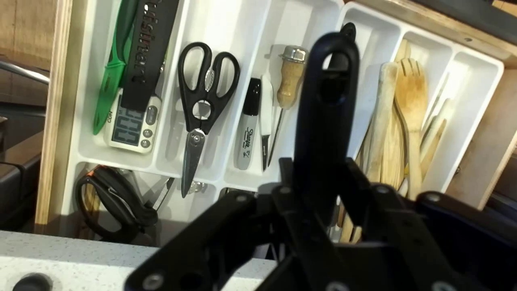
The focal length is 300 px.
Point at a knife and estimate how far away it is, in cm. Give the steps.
Pixel: (266, 95)
Edge pixels: (264, 170), (267, 75)
Apparent size = √((267 - 264)² + (170 - 75)²) = 95 px
Physical size ≈ 14.2 cm
Distance = focal length · physical size / apparent size = 300 · 14.2 / 95 = 44.8 cm
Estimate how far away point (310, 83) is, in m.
0.134
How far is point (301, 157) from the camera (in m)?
0.149
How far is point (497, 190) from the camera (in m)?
0.495
